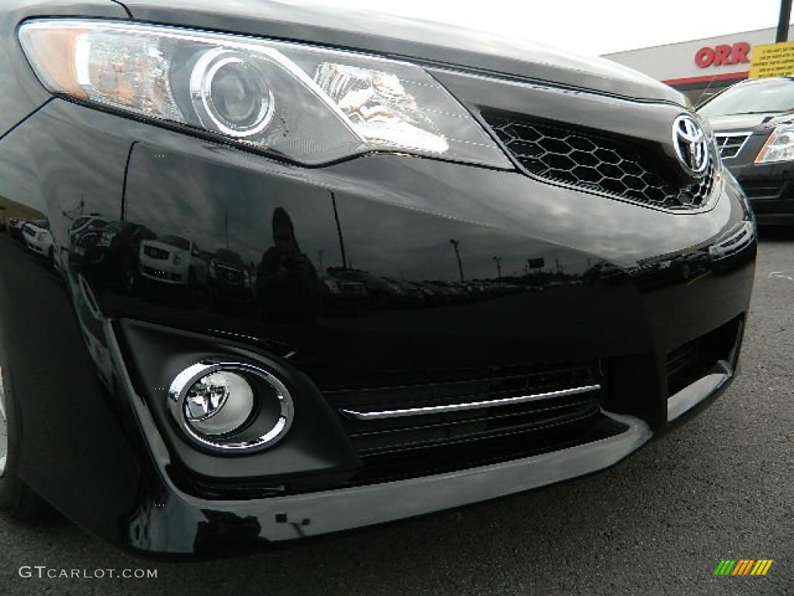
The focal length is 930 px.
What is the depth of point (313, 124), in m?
1.071
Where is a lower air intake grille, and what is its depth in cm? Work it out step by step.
Position in the image: (468, 424)
Opposite edges: (350, 434), (599, 400)
Apparent size = √((599 − 350)² + (434 − 400)²) = 251 px
Physical size ≈ 31.6 cm
Depth = focal length × physical size / apparent size = 930 × 31.6 / 251 = 117.1 cm
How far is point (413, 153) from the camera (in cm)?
109.4
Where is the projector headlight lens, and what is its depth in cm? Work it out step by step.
Position in the image: (257, 91)
Opposite edges: (23, 46), (503, 154)
Apparent size = √((503 − 23)² + (154 − 46)²) = 492 px
Physical size ≈ 56.9 cm
Depth = focal length × physical size / apparent size = 930 × 56.9 / 492 = 107.6 cm
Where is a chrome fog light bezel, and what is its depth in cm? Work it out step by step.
Position in the image: (232, 436)
Opposite edges: (168, 393), (292, 421)
Apparent size = √((292 − 168)² + (421 − 393)²) = 127 px
Physical size ≈ 14.4 cm
Depth = focal length × physical size / apparent size = 930 × 14.4 / 127 = 105.4 cm
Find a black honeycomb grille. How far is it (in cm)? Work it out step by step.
Position in the image: (597, 164)
Opposite edges: (488, 123), (708, 197)
Apparent size = √((708 − 488)² + (197 − 123)²) = 232 px
Physical size ≈ 30.7 cm
Depth = focal length × physical size / apparent size = 930 × 30.7 / 232 = 123.1 cm
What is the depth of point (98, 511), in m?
1.073
